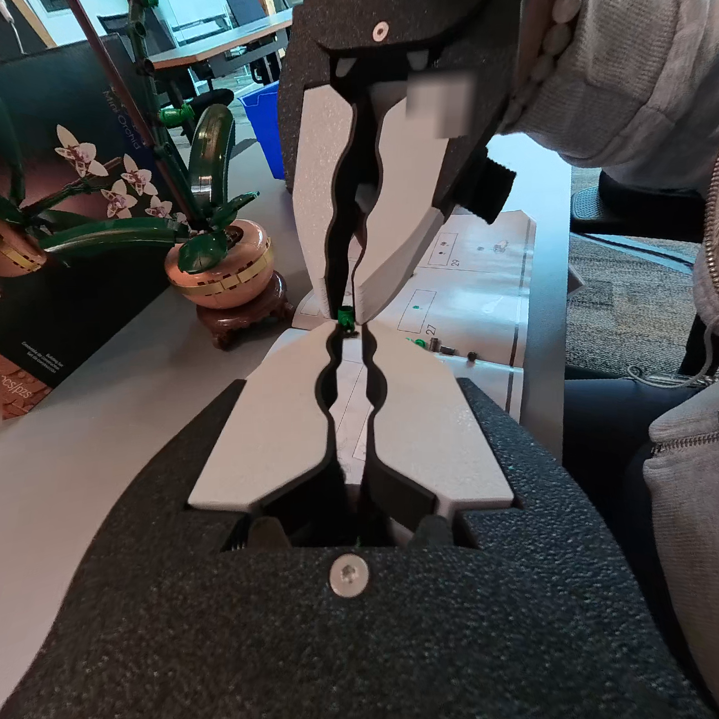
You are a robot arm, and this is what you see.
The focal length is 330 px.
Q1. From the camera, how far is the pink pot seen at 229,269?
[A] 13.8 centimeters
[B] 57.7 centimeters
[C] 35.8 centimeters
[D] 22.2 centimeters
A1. D

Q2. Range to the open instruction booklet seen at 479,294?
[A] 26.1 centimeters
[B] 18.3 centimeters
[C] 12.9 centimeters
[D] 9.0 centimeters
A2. A

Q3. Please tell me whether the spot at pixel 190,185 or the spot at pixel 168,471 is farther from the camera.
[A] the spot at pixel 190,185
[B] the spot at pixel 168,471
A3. A

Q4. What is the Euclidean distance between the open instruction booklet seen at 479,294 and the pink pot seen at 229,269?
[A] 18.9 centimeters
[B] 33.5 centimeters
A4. A

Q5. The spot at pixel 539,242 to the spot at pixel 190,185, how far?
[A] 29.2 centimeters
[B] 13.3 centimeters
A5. A

